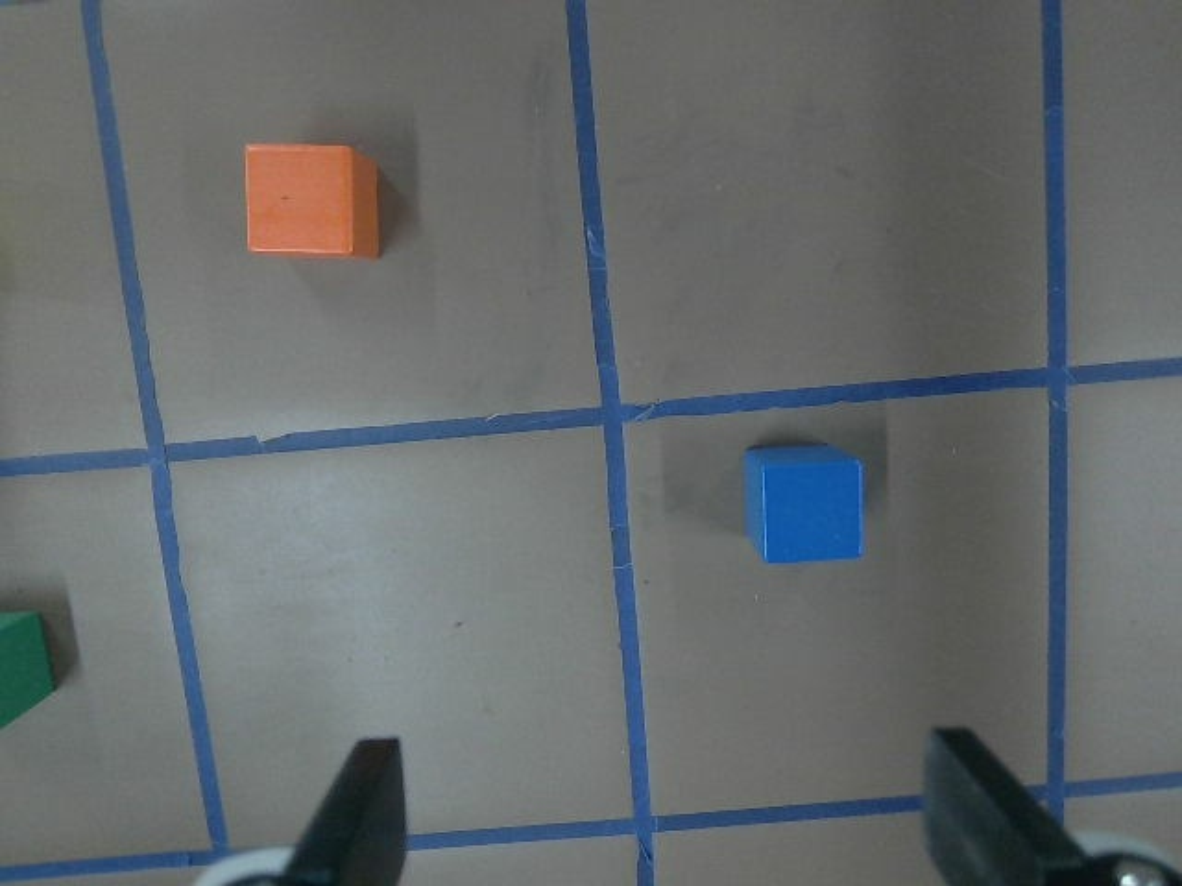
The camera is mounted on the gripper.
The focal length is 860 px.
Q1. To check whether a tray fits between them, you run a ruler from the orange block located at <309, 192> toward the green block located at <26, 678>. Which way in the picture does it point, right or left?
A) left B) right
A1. A)

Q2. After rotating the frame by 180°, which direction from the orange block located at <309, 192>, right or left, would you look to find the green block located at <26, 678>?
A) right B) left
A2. A)

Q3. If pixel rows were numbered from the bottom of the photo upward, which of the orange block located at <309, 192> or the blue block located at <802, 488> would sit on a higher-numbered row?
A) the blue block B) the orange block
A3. B)

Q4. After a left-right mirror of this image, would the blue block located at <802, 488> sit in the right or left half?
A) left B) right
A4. A)

